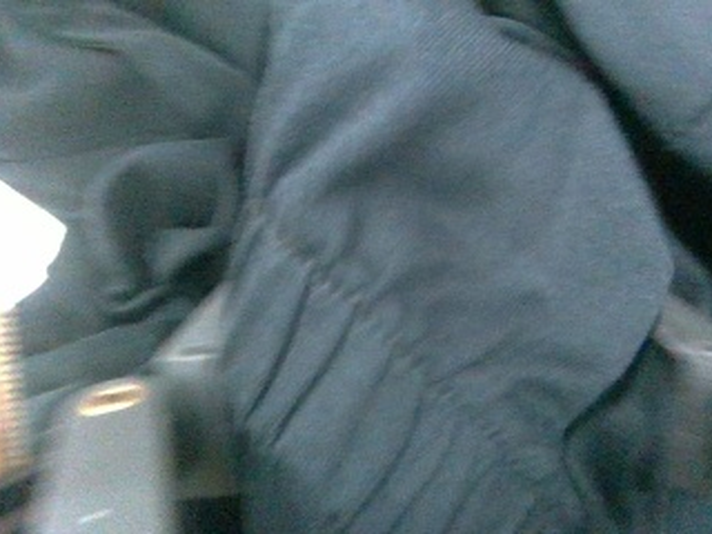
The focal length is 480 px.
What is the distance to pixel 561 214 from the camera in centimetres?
7.7

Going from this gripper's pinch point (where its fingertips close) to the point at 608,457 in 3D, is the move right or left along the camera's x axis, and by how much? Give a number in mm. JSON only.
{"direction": "right", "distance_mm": 22}

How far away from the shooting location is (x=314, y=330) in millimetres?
74

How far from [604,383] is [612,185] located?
0.032 m

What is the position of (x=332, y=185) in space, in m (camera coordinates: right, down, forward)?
(-0.004, -0.013, 0.078)

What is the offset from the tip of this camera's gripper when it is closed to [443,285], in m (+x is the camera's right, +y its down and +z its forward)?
(-0.003, -0.005, -0.037)

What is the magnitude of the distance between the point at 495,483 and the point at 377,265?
3.7cm

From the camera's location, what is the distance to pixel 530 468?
70 millimetres

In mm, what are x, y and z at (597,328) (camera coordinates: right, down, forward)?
(38, 10, 73)

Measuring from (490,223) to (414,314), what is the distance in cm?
2.0

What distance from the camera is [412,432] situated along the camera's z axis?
7.0 centimetres

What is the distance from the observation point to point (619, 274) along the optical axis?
2.90 inches

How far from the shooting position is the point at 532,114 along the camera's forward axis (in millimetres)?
80

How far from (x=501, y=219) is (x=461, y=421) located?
0.033 meters

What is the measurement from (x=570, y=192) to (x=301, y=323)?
0.159ft

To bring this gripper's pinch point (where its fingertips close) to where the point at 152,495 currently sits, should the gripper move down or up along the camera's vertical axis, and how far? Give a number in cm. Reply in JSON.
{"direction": "down", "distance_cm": 1.9}

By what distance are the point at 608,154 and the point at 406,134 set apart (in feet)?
0.114

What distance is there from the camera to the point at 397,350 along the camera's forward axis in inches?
2.87

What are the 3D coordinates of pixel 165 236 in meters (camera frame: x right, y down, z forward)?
(-0.042, -0.007, 0.109)

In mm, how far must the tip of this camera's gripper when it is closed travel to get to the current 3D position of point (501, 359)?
40

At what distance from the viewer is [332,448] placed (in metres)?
0.070

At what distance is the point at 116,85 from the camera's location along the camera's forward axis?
0.366 ft
